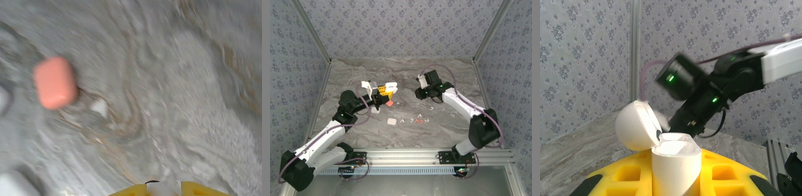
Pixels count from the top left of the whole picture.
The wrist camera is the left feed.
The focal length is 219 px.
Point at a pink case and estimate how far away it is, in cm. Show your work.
Pixel: (55, 83)
Endpoints: (48, 58), (62, 107)
Size in the image = √((62 − 48)² + (107 − 58)²) = 51 px
Physical size ≈ 6.0 cm
Distance = focal length × physical size ÷ size in the image = 219 × 6.0 ÷ 51 = 25.8 cm
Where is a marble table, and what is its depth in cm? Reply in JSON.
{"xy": [233, 88], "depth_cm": 22.1}
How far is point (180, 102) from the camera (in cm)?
23.1
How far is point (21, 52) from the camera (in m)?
0.288
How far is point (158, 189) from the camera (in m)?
0.090
